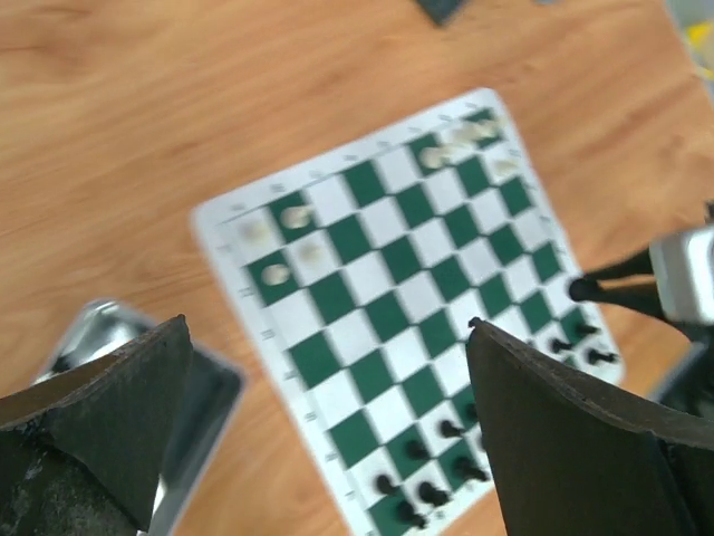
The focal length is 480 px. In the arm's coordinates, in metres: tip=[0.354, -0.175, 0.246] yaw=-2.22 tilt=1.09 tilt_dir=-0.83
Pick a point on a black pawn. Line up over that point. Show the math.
Black pawn: at (431, 494)
Spot straight below the gripper: (228, 342)
Gap right in the image ~ 0.178 m
Gap up in the image ~ -0.125 m
Image right, in the arm's axes = (cos(yaw), sin(yaw)) = (cos(-2.22), sin(-2.22)) = (-0.605, -0.797)
Image up, in the arm's axes = (-sin(yaw), cos(yaw)) = (0.797, -0.605)
Move = gap right * image right + gap up * image up = 0.178 * (-0.605, -0.797) + (-0.125) * (0.797, -0.605) = (-0.207, -0.066) m
New position = tip + move = (0.354, -0.175) + (-0.207, -0.066) = (0.147, -0.241) m
Distance to move = sqrt((-0.207)**2 + (-0.066)**2) = 0.217 m
Lined up before the move (within 0.02 m)? 0.217 >= 0.02, so no
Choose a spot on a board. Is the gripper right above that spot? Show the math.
Board: at (398, 239)
Spot straight below the gripper: (228, 342)
Gap right in the image ~ 0.145 m
Gap up in the image ~ 0.094 m
Image right, in the arm's axes = (cos(yaw), sin(yaw)) = (cos(-2.22), sin(-2.22)) = (-0.605, -0.797)
Image up, in the arm's axes = (-sin(yaw), cos(yaw)) = (0.797, -0.605)
Move = gap right * image right + gap up * image up = 0.145 * (-0.605, -0.797) + 0.094 * (0.797, -0.605) = (-0.013, -0.172) m
New position = tip + move = (0.354, -0.175) + (-0.013, -0.172) = (0.341, -0.347) m
Distance to move = sqrt((-0.013)**2 + (-0.172)**2) = 0.172 m
Lined up (within 0.02 m)? 0.172 >= 0.02, so no
